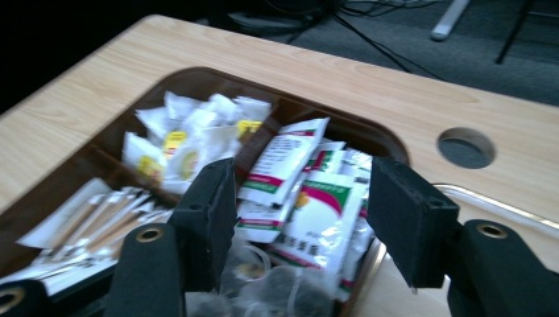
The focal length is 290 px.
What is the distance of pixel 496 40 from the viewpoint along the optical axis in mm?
1405

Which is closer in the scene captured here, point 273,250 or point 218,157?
point 273,250

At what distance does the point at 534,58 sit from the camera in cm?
129.4

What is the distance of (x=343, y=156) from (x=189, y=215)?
0.568 feet

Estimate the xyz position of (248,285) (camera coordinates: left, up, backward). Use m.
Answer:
(0.018, -0.077, -0.172)

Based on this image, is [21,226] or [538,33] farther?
[538,33]

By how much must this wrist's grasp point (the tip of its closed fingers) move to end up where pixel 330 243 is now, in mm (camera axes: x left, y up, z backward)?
(-25, -49, -75)

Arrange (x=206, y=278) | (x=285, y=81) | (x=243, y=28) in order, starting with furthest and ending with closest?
(x=243, y=28), (x=285, y=81), (x=206, y=278)

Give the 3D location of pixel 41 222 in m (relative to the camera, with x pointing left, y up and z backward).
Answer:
(0.193, -0.052, -0.231)

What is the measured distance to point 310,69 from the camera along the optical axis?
369 millimetres

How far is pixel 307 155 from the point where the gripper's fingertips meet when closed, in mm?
111

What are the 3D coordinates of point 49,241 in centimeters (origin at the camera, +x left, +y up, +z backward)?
(18.4, -6.6, -22.7)

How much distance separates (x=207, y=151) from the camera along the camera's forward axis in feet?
0.815

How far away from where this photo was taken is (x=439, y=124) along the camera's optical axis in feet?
0.948

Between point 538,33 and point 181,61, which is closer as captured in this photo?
point 181,61

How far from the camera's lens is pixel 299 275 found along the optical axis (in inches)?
6.76

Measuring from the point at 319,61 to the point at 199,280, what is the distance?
35.1 cm

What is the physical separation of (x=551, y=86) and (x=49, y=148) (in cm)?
167.0

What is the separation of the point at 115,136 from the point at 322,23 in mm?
1673

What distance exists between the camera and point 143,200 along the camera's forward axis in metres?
0.239

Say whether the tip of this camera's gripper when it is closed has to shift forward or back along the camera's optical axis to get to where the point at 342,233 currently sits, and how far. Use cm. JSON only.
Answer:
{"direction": "forward", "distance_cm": 7.6}

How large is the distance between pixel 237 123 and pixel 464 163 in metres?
0.214

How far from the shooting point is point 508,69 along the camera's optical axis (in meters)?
1.280

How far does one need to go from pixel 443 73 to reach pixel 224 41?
124.2cm

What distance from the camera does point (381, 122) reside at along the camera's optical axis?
0.301 m

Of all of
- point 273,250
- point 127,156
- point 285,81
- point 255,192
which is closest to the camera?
point 273,250

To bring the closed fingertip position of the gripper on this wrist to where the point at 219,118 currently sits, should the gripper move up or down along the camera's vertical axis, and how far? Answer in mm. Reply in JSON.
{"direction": "up", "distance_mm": 44}
